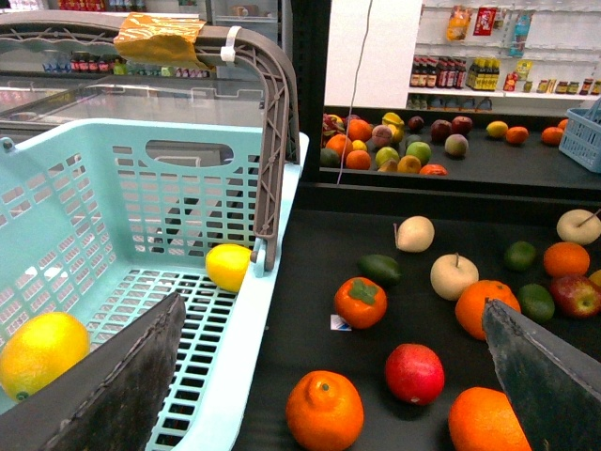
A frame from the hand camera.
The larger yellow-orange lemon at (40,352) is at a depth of 31cm.
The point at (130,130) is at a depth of 43cm.
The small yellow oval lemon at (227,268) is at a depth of 44cm.
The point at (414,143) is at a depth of 129cm.
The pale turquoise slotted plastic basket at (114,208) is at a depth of 47cm.
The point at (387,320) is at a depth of 65cm.
